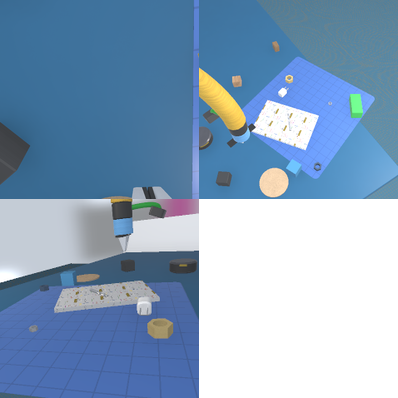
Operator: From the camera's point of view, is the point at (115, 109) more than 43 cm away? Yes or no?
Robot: no
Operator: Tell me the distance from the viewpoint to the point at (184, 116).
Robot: The depth is 19.5 cm.
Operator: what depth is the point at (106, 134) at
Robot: Maybe 20.2 cm.
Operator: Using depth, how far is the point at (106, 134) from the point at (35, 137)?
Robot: approx 7.1 cm
